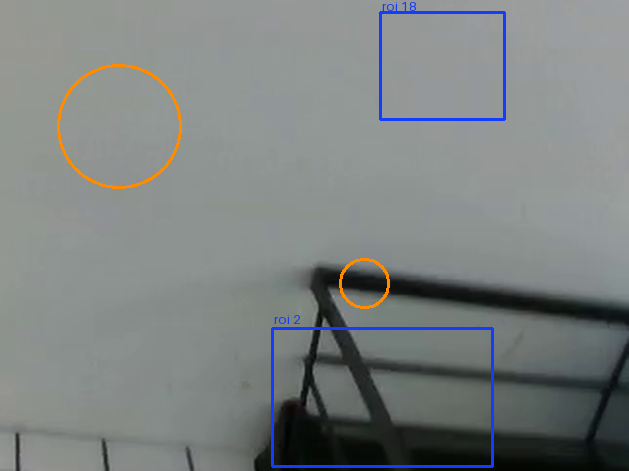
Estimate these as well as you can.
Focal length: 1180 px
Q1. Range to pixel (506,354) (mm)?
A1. ~661 mm.

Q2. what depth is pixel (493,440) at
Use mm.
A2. ~689 mm.

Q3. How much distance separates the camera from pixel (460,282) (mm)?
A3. ~627 mm.

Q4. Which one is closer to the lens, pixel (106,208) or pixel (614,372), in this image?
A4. Pixel (106,208).

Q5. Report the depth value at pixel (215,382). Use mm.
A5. ~622 mm.

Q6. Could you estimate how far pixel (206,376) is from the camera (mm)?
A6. ~619 mm.

